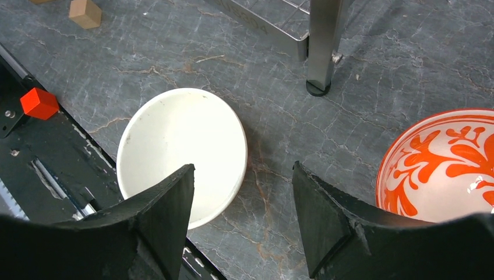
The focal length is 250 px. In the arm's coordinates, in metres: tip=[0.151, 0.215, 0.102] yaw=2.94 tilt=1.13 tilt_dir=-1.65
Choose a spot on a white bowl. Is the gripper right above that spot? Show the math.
White bowl: pixel (182, 151)
Going straight down, the gripper lands at: (268, 180)
Gap right in the image ≈ -0.081 m
Gap up in the image ≈ 0.027 m
Image right, in the arm's axes = (cos(yaw), sin(yaw)) = (cos(2.94), sin(2.94)) = (-0.980, 0.200)
Image up, in the arm's axes = (-sin(yaw), cos(yaw)) = (-0.200, -0.980)
Move = gap right × image right + gap up × image up = -0.081 × (-0.980, 0.200) + 0.027 × (-0.200, -0.980) = (0.074, -0.043) m
New position = tip + move = (0.151, 0.215) + (0.074, -0.043) = (0.225, 0.172) m
Distance to move = √(0.074² + (-0.043)²) = 0.086 m
Lined up (within 0.02 m)? 0.086 ≥ 0.02, so no
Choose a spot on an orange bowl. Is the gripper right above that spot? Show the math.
Orange bowl: pixel (443, 166)
Going straight down, the gripper lands at: (268, 180)
Gap right in the image ≈ 0.138 m
Gap up in the image ≈ 0.007 m
Image right, in the arm's axes = (cos(yaw), sin(yaw)) = (cos(2.94), sin(2.94)) = (-0.980, 0.200)
Image up, in the arm's axes = (-sin(yaw), cos(yaw)) = (-0.200, -0.980)
Move = gap right × image right + gap up × image up = 0.138 × (-0.980, 0.200) + 0.007 × (-0.200, -0.980) = (-0.137, 0.021) m
New position = tip + move = (0.151, 0.215) + (-0.137, 0.021) = (0.014, 0.236) m
Distance to move = √((-0.137)² + 0.021²) = 0.139 m
Lined up (within 0.02 m)? 0.139 ≥ 0.02, so no
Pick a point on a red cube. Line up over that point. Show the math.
Red cube: pixel (39, 102)
Going straight down, the gripper lands at: (268, 180)
Gap right in the image ≈ -0.270 m
Gap up in the image ≈ 0.094 m
Image right, in the arm's axes = (cos(yaw), sin(yaw)) = (cos(2.94), sin(2.94)) = (-0.980, 0.200)
Image up, in the arm's axes = (-sin(yaw), cos(yaw)) = (-0.200, -0.980)
Move = gap right × image right + gap up × image up = -0.270 × (-0.980, 0.200) + 0.094 × (-0.200, -0.980) = (0.246, -0.146) m
New position = tip + move = (0.151, 0.215) + (0.246, -0.146) = (0.397, 0.069) m
Distance to move = √(0.246² + (-0.146)²) = 0.286 m
Lined up to begin with (within 0.02 m)? 0.286 ≥ 0.02, so no
